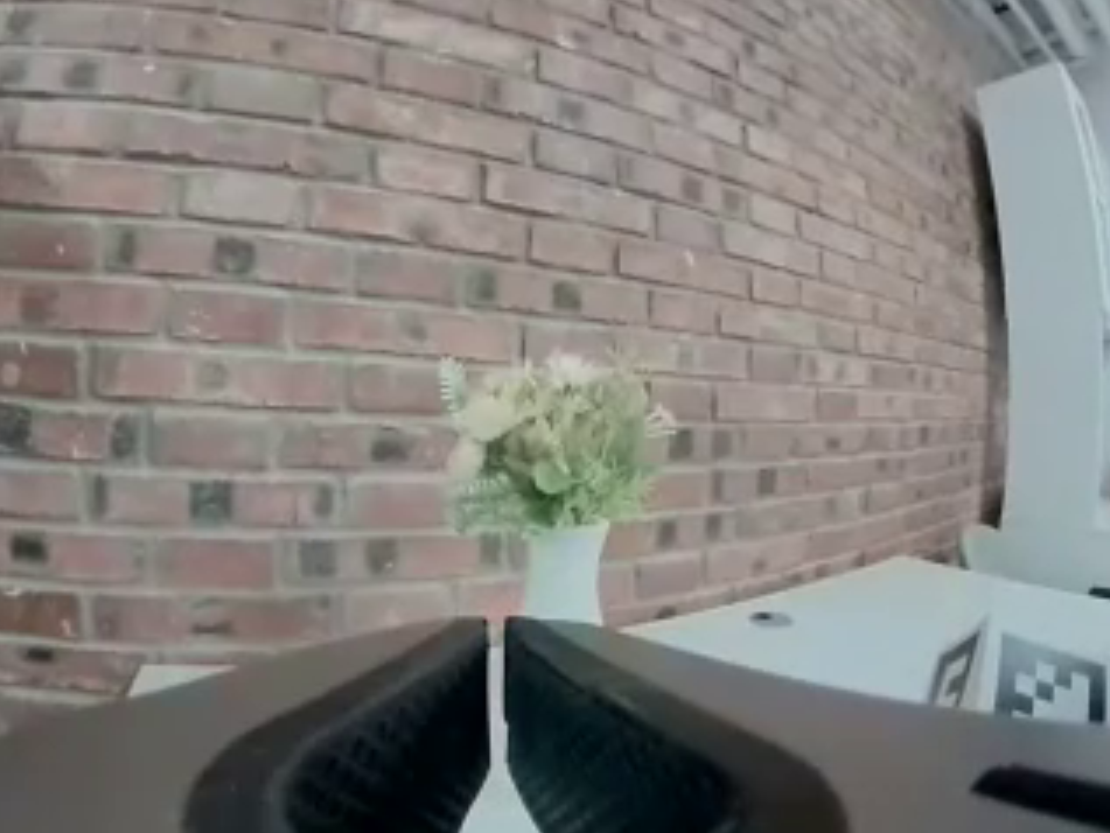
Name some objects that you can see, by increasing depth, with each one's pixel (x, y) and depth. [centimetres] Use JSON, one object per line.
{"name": "flower bouquet", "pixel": [558, 449], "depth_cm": 32.7}
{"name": "white vase", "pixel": [562, 579], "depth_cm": 35.2}

